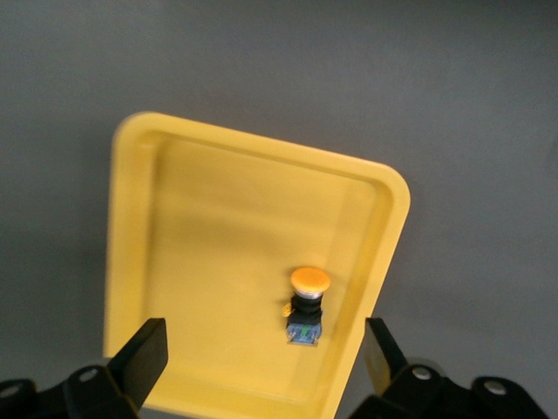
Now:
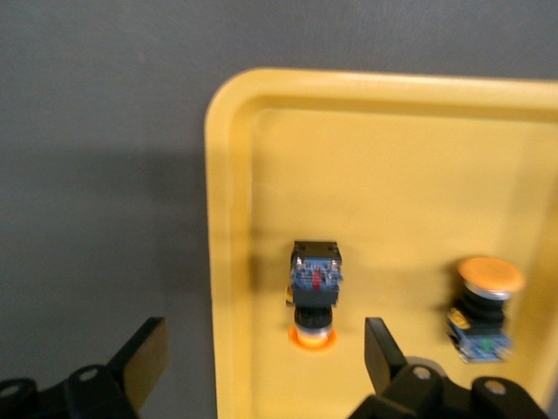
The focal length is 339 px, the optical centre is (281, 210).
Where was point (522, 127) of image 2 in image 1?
[341, 180]
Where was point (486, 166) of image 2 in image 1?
[317, 203]
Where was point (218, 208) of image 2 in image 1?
[119, 200]
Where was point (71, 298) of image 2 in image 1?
[6, 250]
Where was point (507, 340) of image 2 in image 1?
[318, 330]
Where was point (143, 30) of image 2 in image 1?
[86, 68]
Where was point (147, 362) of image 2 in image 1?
on the gripper
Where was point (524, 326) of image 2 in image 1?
[340, 324]
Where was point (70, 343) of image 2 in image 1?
[0, 286]
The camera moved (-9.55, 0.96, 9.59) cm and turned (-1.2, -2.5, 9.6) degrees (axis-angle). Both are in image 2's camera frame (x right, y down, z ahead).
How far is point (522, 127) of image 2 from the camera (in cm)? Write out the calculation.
In image 1: (341, 180)
Lens distortion: small
Corrected for the turn = (341, 180) rotated by (1.2, 2.5, -9.6) degrees = (350, 162)
Shift in x = 350 − 522 = -172 px
Pixels from centre = 350 − 281 = 69 px
Depth = (focal length × move right − pixels from centre × move ahead) / shift = (339 × (-9.55) − 69 × 9.59) / (-172) = (-3237.45 − 661.71) / (-172) = -3899.16 / (-172) = 22.7 cm
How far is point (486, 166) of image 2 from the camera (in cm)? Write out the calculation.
In image 1: (317, 203)
Lens distortion: small
Corrected for the turn = (317, 203) rotated by (1.2, 2.5, -9.6) degrees = (330, 189)
Shift in x = 330 − 486 = -156 px
Pixels from centre = 330 − 281 = 49 px
Depth = (focal length × move right − pixels from centre × move ahead) / shift = (339 × (-9.55) − 49 × 9.59) / (-156) = (-3237.45 − 469.91) / (-156) = -3707.36 / (-156) = 23.8 cm
